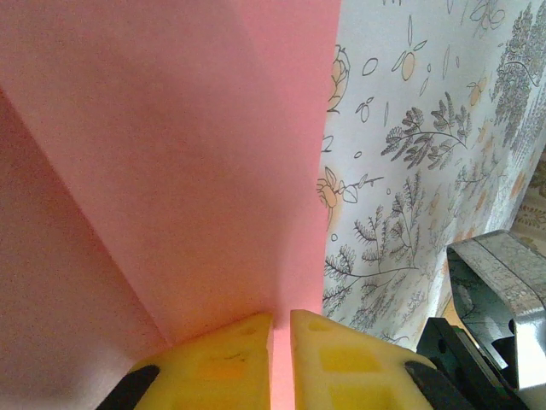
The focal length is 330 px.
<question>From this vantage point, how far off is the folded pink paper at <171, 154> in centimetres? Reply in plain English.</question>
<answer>The folded pink paper at <171, 154> sits about 6.1 cm away.</answer>
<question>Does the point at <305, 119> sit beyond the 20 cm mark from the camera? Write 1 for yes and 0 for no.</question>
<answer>0</answer>
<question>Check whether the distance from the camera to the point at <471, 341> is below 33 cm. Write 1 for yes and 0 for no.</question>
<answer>1</answer>
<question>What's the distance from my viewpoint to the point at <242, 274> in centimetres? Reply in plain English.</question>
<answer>Roughly 8.5 cm.</answer>
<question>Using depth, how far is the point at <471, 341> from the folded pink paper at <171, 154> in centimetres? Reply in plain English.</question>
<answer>Around 16.7 cm.</answer>
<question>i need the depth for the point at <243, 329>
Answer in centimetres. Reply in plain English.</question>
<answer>Looks like 7.9 cm.</answer>
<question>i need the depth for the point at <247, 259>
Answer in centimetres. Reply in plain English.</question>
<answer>Estimated at 8.5 cm.</answer>
